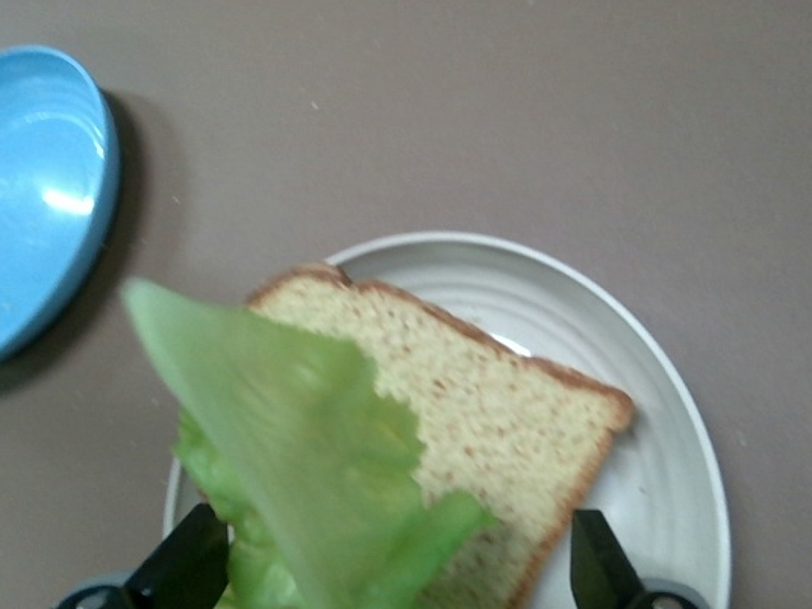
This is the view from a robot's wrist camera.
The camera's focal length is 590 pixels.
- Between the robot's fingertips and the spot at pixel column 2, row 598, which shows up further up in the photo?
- the robot's fingertips
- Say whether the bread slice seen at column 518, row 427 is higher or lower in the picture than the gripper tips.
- higher
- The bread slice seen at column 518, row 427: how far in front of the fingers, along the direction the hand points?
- 0.030 m
